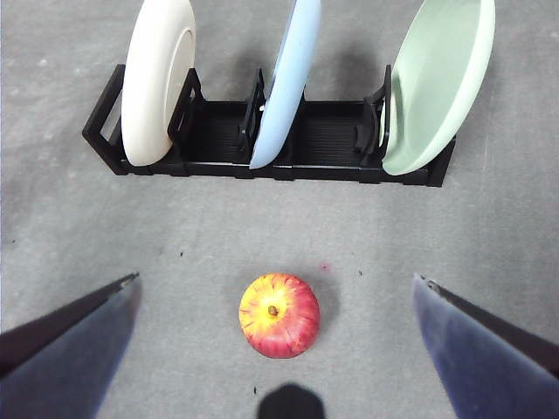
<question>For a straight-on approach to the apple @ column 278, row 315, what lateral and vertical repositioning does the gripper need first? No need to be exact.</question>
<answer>Shift it 6mm left and 132mm down.</answer>
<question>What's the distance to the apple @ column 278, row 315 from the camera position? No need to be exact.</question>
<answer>About 331mm from the camera.</answer>
